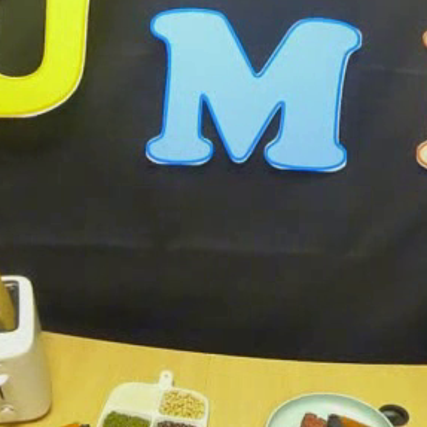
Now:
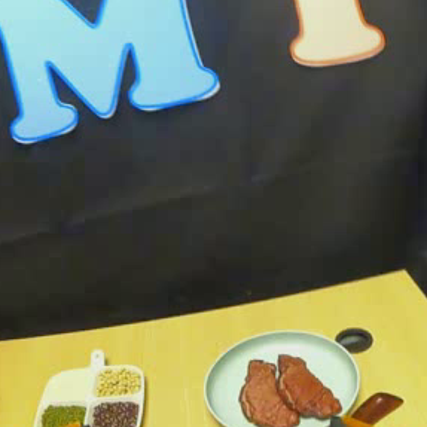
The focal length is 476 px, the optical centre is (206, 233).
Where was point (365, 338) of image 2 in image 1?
[402, 414]
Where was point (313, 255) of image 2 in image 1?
[369, 329]
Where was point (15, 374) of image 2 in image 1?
[77, 371]
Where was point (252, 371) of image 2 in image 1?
[306, 422]
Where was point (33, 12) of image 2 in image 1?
[205, 43]
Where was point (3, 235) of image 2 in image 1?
[103, 241]
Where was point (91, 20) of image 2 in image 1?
[256, 68]
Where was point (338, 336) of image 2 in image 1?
[381, 409]
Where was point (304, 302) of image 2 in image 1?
[358, 373]
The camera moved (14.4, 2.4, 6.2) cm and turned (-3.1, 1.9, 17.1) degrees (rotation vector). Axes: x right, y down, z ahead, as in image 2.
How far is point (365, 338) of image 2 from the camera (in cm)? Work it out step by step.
Same point in image 1: (402, 414)
Lens distortion: too large to triangulate
Depth ≈ 63.1 cm
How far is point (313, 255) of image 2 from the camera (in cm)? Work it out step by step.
Same point in image 1: (369, 329)
Lens distortion: too large to triangulate
Depth ≈ 85.4 cm
